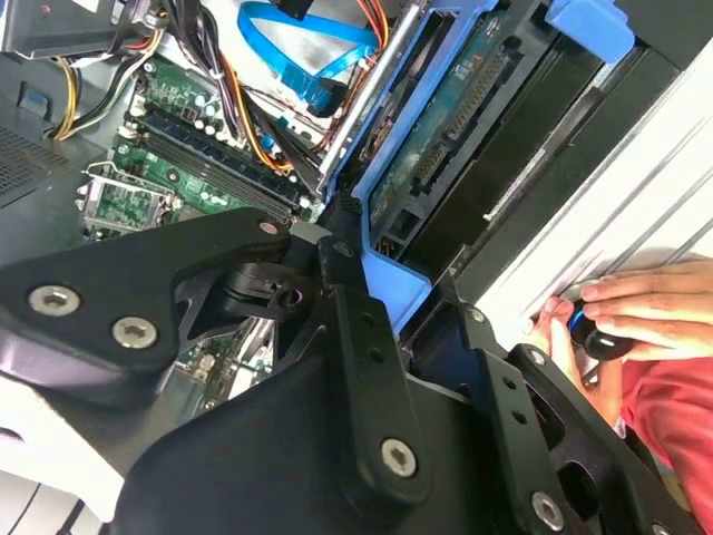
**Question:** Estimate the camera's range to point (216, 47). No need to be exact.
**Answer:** It's about 27 centimetres away.

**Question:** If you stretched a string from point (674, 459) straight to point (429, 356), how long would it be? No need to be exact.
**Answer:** About 71 centimetres apart.

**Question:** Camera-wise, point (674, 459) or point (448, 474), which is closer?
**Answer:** point (448, 474)

